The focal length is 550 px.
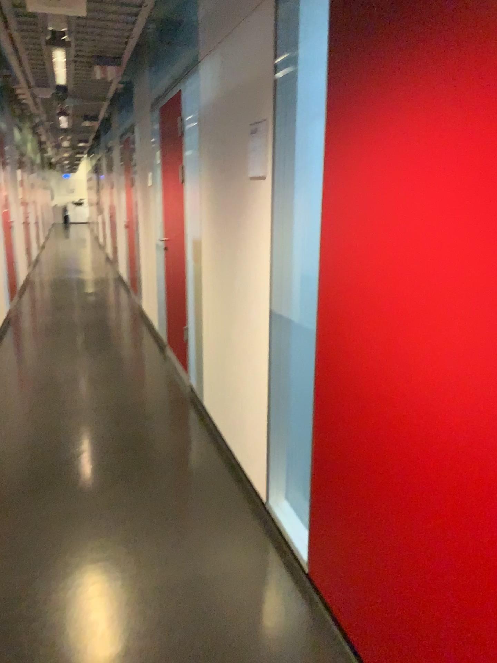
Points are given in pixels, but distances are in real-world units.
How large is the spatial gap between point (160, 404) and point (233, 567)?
1.85 m

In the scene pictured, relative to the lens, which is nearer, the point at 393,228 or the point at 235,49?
the point at 393,228

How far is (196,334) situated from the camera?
3.52 meters

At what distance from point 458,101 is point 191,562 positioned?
1889 millimetres

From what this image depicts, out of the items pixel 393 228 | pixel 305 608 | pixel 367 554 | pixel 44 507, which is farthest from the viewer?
pixel 44 507

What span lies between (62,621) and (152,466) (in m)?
1.14

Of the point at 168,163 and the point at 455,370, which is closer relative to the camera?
the point at 455,370

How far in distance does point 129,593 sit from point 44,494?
2.90 ft

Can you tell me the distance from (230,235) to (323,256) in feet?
3.27

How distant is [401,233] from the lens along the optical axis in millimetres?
1295

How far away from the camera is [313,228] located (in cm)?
196

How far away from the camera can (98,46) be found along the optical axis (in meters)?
3.40

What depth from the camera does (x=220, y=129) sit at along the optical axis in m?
2.71

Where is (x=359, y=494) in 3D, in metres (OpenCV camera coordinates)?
(0.32, 0.49, 1.57)

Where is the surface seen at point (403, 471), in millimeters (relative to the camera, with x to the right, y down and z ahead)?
(381, 358, 1340)

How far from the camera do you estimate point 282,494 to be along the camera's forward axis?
243 cm

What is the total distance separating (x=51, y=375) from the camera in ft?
14.5

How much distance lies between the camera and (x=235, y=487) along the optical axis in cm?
278

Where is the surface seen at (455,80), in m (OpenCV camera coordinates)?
(0.41, -0.48, 1.09)

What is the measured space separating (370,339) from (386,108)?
58 centimetres

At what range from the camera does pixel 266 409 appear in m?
2.41

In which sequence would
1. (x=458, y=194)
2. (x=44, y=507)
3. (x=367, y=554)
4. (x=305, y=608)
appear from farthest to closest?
(x=44, y=507)
(x=305, y=608)
(x=367, y=554)
(x=458, y=194)

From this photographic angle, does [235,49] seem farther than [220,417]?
No
